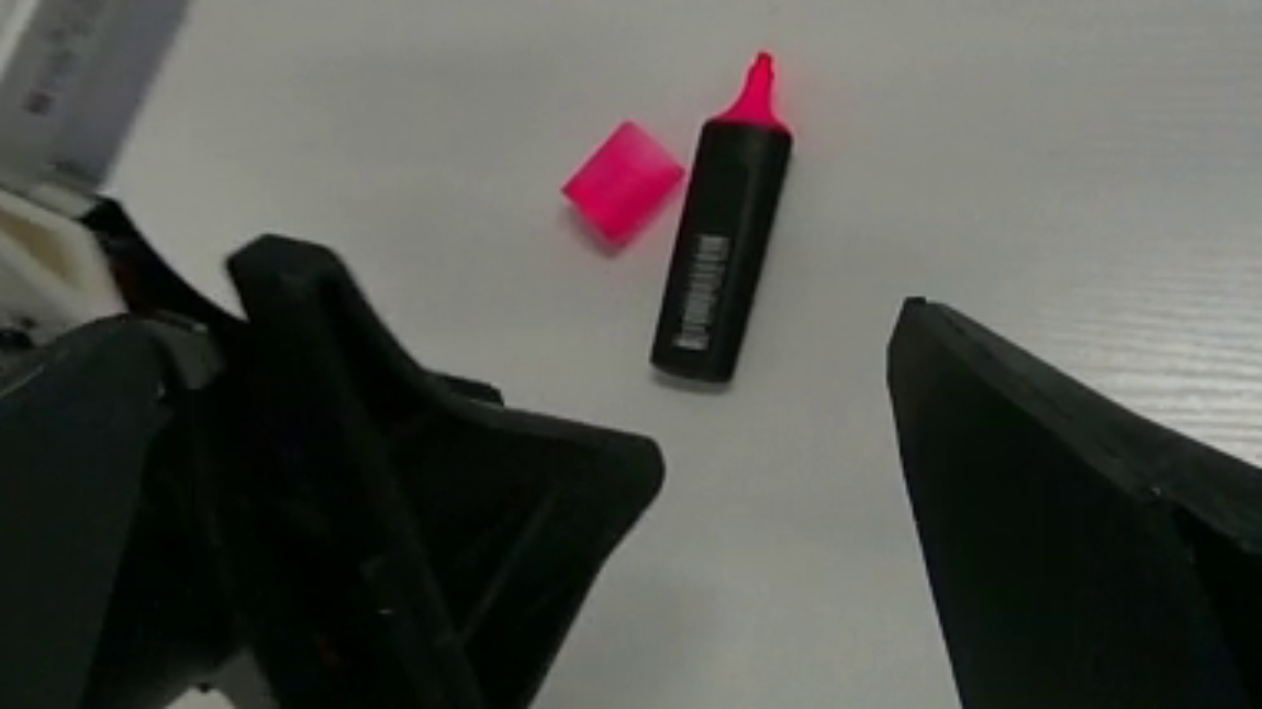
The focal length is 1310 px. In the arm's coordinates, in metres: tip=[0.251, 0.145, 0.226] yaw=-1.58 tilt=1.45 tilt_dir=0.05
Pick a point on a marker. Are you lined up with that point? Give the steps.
Marker: pixel (743, 150)
Spot straight below the gripper: (889, 674)
Gap right in the image ≈ -0.018 m
Gap up in the image ≈ 0.140 m
Image right, in the arm's axes = (cos(yaw), sin(yaw)) = (cos(-1.58), sin(-1.58)) = (-0.009, -1.000)
Image up, in the arm's axes = (-sin(yaw), cos(yaw)) = (1.000, -0.009)
Move = gap right * image right + gap up * image up = -0.018 * (-0.009, -1.000) + 0.140 * (1.000, -0.009) = (0.140, 0.017) m
Goal = tip + move = (0.251, 0.145) + (0.140, 0.017) = (0.391, 0.162) m
Distance to move = sqrt(0.140^2 + 0.017^2) = 0.141 m
Lined up (within 0.02 m)? 0.141 >= 0.02, so no
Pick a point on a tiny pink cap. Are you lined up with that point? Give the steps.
Tiny pink cap: pixel (617, 189)
Spot straight below the gripper: (889, 674)
Gap right in the image ≈ -0.057 m
Gap up in the image ≈ 0.138 m
Image right, in the arm's axes = (cos(yaw), sin(yaw)) = (cos(-1.58), sin(-1.58)) = (-0.009, -1.000)
Image up, in the arm's axes = (-sin(yaw), cos(yaw)) = (1.000, -0.009)
Move = gap right * image right + gap up * image up = -0.057 * (-0.009, -1.000) + 0.138 * (1.000, -0.009) = (0.139, 0.056) m
Goal = tip + move = (0.251, 0.145) + (0.139, 0.056) = (0.390, 0.201) m
Distance to move = sqrt(0.139^2 + 0.056^2) = 0.150 m
Lined up (within 0.02 m)? 0.150 >= 0.02, so no
